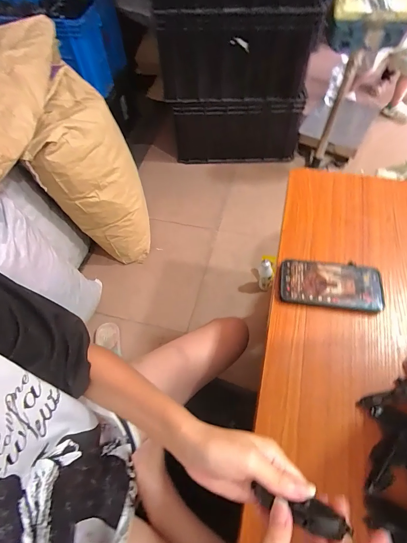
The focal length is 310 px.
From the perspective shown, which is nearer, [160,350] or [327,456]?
[327,456]

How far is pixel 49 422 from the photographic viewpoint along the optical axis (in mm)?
308

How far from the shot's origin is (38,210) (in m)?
1.09

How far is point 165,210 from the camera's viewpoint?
149.6 centimetres

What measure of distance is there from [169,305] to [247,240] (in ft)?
1.49

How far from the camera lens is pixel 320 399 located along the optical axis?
41.6cm

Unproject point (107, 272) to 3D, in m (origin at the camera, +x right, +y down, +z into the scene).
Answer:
(-0.405, 0.008, 1.306)

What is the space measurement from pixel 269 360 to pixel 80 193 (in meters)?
0.86

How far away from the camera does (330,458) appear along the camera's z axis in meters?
0.37

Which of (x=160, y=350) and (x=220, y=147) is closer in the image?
(x=160, y=350)

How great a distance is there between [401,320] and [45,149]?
3.195ft

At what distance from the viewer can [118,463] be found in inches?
16.95

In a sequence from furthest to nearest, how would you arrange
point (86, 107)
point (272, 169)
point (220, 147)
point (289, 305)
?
point (220, 147), point (272, 169), point (86, 107), point (289, 305)

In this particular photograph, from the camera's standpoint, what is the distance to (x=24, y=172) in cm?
103.2

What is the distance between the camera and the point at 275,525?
0.22 m

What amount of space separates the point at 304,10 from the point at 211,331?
122.2cm

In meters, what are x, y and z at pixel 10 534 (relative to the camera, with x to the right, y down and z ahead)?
(-0.166, 0.228, 0.256)

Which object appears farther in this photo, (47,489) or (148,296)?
(148,296)

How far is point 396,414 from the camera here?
38.5 centimetres

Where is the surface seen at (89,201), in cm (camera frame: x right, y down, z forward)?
(-39.5, -23.8, 108.0)

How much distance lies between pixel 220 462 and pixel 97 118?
1103mm

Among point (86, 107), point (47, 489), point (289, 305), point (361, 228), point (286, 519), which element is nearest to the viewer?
point (286, 519)

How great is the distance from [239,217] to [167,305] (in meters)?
0.56
